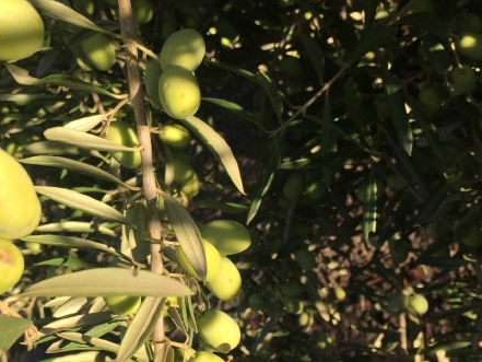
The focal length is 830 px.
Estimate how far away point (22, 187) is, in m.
0.214
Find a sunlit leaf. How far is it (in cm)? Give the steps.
Pixel: (108, 283)
Edges: (21, 294), (185, 285)
Size in pixels = sqrt((185 - 21)^2 + (294 - 285)^2) = 164 px
Real size: about 4.5 cm
Distance from the camera = focal length * real size / size in pixels = 830 * 4.5 / 164 = 22.8 cm
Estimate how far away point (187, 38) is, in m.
0.308
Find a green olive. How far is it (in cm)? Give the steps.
Pixel: (178, 92)
Edges: (172, 66), (185, 118)
Size in pixels = sqrt((185 - 172)^2 + (118 - 66)^2) = 54 px
Real size: about 1.9 cm
Distance from the camera = focal length * real size / size in pixels = 830 * 1.9 / 54 = 29.2 cm
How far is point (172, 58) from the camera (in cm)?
30.9
